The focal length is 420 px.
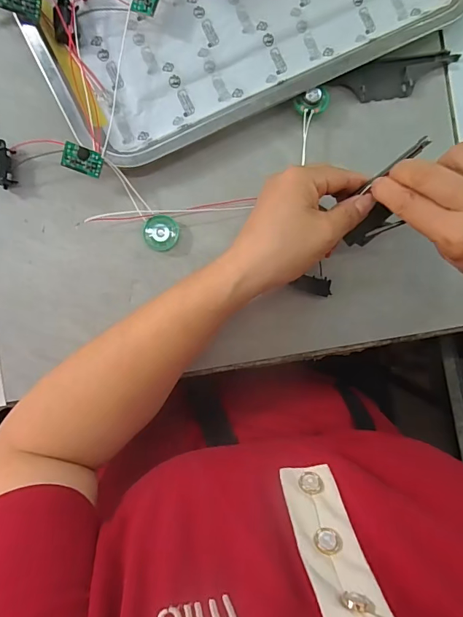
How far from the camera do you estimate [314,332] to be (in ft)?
1.166

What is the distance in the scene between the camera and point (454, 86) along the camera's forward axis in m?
0.359

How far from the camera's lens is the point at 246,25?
1.099 feet

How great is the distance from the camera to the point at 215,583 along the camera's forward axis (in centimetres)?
19.9

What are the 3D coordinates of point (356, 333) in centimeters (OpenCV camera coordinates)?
(10.7, 2.1, 36.4)

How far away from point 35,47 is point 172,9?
113 mm

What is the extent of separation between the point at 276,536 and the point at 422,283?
0.810 feet

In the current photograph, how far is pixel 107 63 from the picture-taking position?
322mm

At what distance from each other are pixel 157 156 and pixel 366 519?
0.907ft

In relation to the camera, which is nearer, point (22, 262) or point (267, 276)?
point (267, 276)

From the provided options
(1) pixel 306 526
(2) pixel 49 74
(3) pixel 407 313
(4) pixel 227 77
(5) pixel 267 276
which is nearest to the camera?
(1) pixel 306 526

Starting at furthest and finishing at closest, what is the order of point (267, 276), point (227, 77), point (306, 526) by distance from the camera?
point (227, 77), point (267, 276), point (306, 526)

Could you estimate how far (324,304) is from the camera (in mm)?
352

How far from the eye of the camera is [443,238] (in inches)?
9.82

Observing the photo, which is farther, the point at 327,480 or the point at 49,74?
the point at 49,74

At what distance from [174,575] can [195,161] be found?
0.281 meters

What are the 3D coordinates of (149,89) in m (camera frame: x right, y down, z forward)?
(-0.067, -0.177, 0.327)

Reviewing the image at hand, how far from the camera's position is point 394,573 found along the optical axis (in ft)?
0.687

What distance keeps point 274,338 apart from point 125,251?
14.1 cm

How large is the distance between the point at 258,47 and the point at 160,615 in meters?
0.383

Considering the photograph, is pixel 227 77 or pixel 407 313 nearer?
pixel 227 77

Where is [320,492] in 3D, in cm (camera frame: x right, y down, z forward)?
(5.1, 10.6, 25.0)

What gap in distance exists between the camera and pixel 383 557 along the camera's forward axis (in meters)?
0.216
